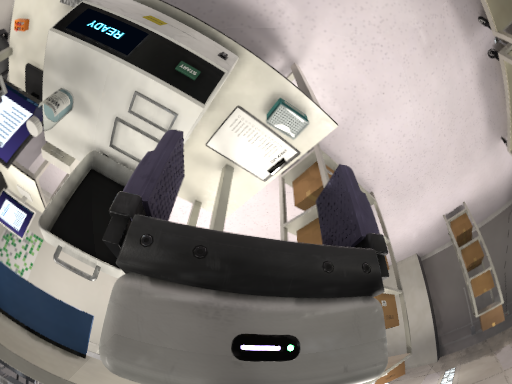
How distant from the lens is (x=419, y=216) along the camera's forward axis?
2.629 metres

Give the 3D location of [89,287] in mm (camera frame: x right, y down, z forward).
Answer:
(-2865, 1643, 2532)

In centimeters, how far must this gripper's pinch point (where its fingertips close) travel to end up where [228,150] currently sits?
72.0

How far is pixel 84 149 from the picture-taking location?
0.456 m

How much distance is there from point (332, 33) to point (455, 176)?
252.2 cm

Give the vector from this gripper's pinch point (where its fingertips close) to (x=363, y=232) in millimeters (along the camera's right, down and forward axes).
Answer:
(50, 34, -41)

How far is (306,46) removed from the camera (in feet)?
3.919

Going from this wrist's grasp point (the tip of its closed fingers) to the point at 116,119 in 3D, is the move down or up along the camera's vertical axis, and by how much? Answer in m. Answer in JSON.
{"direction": "up", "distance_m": 0.152}

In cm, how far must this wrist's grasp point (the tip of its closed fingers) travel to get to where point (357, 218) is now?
6.6

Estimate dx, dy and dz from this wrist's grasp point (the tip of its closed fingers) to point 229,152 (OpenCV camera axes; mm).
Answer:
(-109, -146, 703)

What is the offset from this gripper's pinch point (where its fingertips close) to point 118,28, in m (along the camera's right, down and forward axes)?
(-0.296, -0.336, 0.150)

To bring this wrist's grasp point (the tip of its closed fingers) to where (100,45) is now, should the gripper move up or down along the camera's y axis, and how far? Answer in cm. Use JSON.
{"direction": "up", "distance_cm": 28.4}

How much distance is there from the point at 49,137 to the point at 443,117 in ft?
9.084

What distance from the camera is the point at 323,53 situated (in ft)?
3.998

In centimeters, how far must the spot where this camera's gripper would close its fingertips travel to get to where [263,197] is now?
230.8

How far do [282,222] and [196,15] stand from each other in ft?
5.545

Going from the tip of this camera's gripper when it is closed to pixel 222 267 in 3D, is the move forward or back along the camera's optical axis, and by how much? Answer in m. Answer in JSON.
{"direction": "back", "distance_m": 0.071}

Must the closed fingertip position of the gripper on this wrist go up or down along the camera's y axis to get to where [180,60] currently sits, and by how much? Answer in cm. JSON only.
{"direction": "up", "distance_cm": 25.9}

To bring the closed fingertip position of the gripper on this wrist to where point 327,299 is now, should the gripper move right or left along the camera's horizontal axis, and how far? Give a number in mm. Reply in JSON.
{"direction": "right", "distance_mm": 22}

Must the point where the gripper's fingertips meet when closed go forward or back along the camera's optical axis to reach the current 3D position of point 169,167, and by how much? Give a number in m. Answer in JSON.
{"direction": "back", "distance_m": 0.032}
